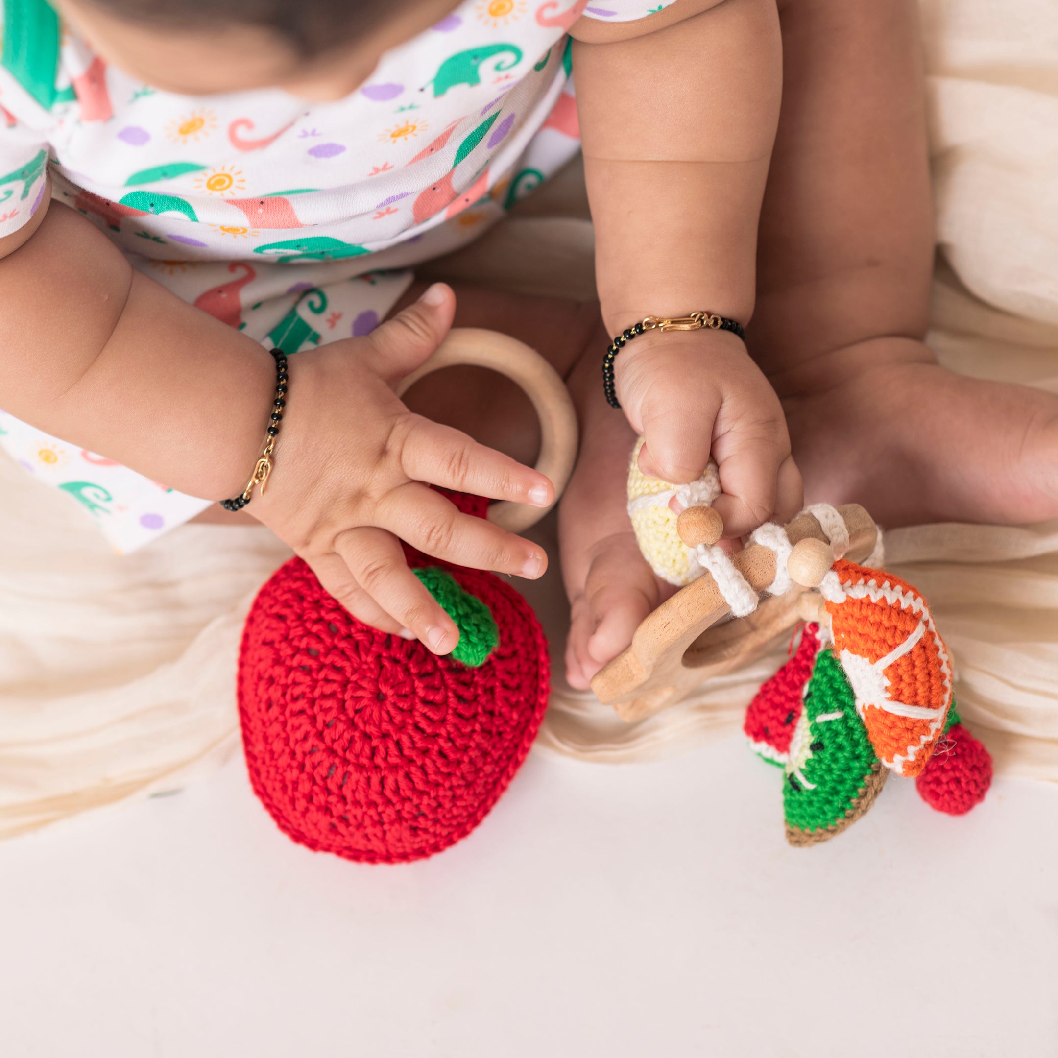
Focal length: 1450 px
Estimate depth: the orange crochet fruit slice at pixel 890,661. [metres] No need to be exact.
0.43 metres
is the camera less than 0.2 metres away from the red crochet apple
no
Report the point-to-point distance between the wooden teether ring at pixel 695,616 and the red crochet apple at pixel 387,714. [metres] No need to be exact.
0.11 metres
